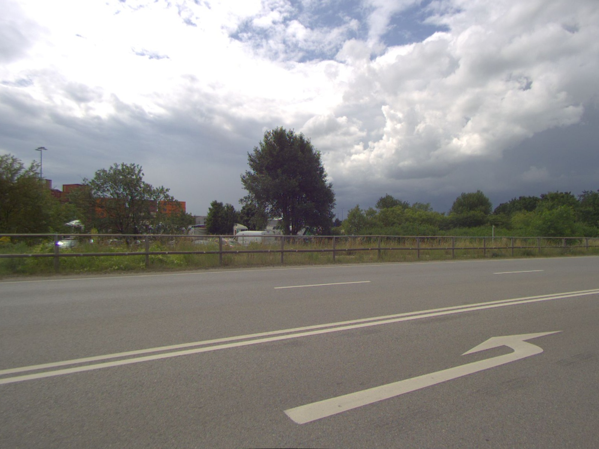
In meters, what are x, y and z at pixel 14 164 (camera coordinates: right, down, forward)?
(-13.56, -2.75, 17.16)

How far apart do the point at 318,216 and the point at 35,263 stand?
3158 cm

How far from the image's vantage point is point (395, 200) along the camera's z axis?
65821 mm

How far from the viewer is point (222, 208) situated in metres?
66.1

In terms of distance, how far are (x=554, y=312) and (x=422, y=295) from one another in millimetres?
2356

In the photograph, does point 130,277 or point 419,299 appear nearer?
point 419,299

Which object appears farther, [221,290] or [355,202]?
[355,202]

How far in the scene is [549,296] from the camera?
8.33 meters

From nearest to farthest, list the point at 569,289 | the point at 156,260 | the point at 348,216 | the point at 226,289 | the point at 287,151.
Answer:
the point at 226,289 < the point at 569,289 < the point at 156,260 < the point at 287,151 < the point at 348,216

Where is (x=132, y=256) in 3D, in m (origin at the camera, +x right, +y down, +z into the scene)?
(-5.92, 1.08, 12.88)

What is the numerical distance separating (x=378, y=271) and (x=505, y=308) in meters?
5.68

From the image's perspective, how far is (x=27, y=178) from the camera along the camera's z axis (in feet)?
55.5

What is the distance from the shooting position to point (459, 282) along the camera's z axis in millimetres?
10352

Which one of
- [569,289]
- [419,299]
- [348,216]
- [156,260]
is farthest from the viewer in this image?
[348,216]

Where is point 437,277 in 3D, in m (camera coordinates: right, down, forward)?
(4.21, 1.55, 11.40)

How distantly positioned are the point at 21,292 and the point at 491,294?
10253mm

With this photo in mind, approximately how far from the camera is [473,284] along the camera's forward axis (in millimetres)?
9853

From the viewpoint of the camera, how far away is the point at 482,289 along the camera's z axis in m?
9.38

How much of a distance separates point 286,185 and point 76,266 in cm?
2877

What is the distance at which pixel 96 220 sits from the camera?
818 inches

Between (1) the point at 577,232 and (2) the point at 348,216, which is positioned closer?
(1) the point at 577,232

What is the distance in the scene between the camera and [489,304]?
731 cm

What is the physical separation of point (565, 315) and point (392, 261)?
9378 mm
